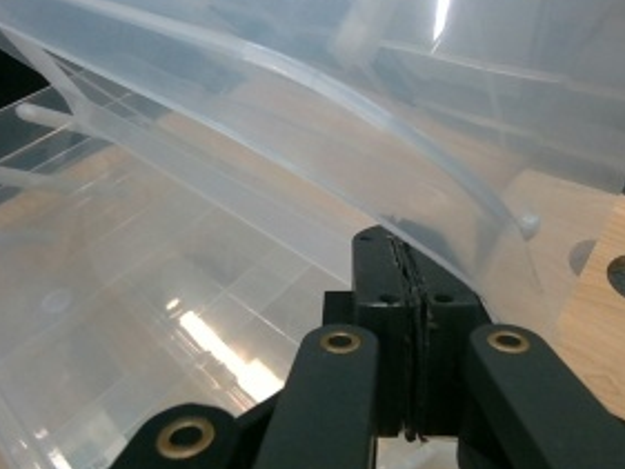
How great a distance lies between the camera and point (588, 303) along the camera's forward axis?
330 mm

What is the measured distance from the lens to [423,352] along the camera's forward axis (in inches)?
3.18

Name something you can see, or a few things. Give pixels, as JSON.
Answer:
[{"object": "bowed lid", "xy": [350, 90]}]

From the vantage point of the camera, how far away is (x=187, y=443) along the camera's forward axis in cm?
6.0

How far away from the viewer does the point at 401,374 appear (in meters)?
0.08

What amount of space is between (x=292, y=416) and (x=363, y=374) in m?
0.01

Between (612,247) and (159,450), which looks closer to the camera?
(159,450)

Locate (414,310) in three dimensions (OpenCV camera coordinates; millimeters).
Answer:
(18, 13, 82)

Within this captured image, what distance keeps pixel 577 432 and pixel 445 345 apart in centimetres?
2.8

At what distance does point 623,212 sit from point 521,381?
1.315 feet

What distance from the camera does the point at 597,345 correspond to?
305 millimetres

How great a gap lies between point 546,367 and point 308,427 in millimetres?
34

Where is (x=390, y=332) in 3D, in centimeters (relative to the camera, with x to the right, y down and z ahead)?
(1.3, 1.7, 8.1)

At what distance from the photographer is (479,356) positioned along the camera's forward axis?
68 millimetres

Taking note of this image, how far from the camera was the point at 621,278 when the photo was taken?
34.0 cm

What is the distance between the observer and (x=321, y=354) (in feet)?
0.23
